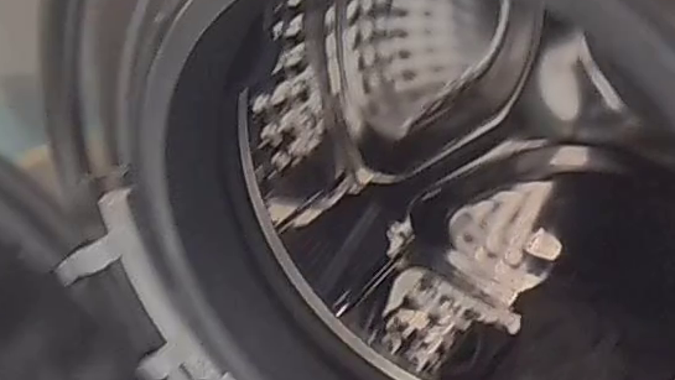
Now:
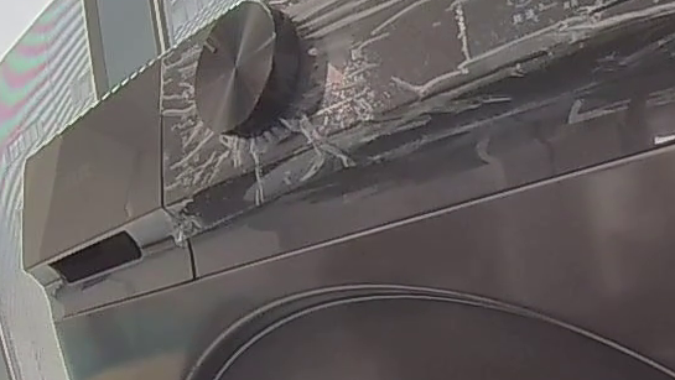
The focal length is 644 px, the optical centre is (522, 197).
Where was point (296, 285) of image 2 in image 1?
out of view
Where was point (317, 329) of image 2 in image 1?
out of view
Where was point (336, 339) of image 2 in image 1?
out of view
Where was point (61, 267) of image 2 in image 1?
out of view
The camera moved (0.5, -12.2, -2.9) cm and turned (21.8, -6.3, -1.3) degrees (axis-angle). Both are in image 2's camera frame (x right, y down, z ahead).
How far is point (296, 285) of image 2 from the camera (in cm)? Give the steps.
In image 1: out of view, so can't triangulate
Estimated depth ≈ 27.3 cm
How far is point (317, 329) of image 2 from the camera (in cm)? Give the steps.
In image 1: out of view, so can't triangulate
Estimated depth ≈ 27.7 cm
